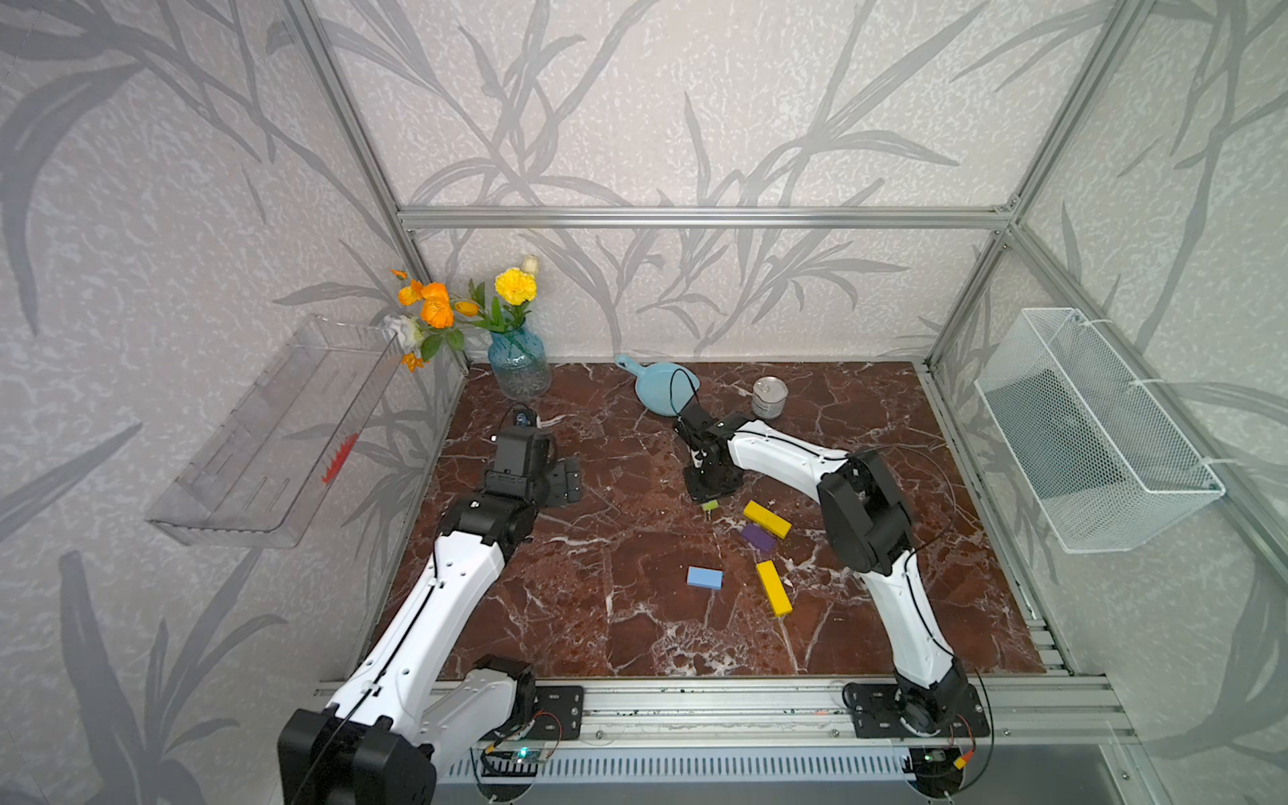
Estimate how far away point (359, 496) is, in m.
0.886
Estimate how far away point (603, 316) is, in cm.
117.9
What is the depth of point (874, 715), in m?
0.745
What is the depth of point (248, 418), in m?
0.665
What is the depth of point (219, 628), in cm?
62.0
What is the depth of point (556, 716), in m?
0.743
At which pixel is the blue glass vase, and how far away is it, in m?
(520, 362), 1.074 m
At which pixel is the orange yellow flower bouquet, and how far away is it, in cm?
(442, 320), 80.9 cm
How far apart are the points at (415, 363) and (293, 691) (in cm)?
55.0
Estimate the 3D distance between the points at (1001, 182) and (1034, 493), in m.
0.583
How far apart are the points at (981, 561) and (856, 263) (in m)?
0.637
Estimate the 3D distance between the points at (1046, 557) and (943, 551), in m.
0.184
